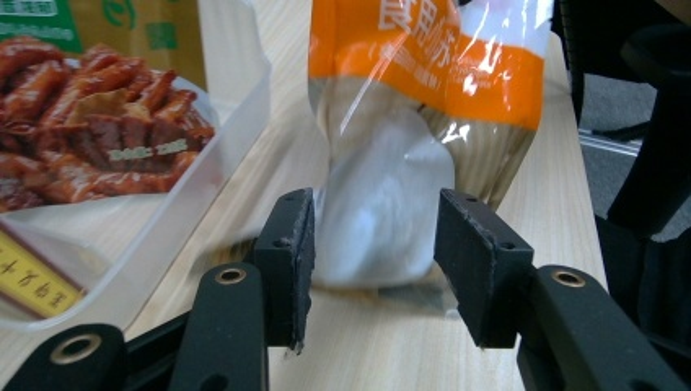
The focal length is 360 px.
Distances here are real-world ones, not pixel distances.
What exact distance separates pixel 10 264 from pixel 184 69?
0.124 meters

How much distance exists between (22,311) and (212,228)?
0.100 m

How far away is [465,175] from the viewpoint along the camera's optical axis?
0.538ft

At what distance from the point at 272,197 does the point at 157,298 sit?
96mm

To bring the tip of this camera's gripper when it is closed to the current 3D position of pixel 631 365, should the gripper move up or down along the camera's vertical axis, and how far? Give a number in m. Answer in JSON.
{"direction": "down", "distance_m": 0.016}

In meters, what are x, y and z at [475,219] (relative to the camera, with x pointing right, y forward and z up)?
(0.032, 0.087, -0.006)

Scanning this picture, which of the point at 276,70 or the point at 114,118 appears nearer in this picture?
the point at 114,118

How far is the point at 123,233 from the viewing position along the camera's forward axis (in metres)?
0.229

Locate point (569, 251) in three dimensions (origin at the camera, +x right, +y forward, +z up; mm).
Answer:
(149, 235, -37)

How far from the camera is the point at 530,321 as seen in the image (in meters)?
0.072

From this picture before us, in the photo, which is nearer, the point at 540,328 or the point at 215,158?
the point at 540,328

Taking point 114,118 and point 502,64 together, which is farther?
point 114,118

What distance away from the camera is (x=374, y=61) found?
0.455ft

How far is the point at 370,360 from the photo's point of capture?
18.6 cm

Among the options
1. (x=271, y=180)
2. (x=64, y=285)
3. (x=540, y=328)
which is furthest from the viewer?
(x=271, y=180)

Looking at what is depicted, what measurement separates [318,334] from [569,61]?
387 mm

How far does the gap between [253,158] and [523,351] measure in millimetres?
240

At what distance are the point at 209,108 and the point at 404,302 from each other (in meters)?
0.167

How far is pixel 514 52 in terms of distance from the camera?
157 mm

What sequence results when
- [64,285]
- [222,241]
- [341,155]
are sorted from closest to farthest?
[341,155], [64,285], [222,241]

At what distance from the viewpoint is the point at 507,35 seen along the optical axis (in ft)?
0.516

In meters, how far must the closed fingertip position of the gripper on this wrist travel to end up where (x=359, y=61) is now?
0.066

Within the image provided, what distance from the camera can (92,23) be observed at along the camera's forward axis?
17.2cm

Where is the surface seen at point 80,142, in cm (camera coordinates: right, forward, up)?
(-15.2, 20.1, 3.1)

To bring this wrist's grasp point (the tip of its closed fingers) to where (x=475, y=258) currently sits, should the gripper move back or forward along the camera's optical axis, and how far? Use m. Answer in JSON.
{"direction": "back", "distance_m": 0.032}

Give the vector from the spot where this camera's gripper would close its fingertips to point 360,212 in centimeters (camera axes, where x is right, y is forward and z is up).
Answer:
(-0.3, 3.3, 0.1)

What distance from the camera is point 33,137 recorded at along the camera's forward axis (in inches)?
7.50
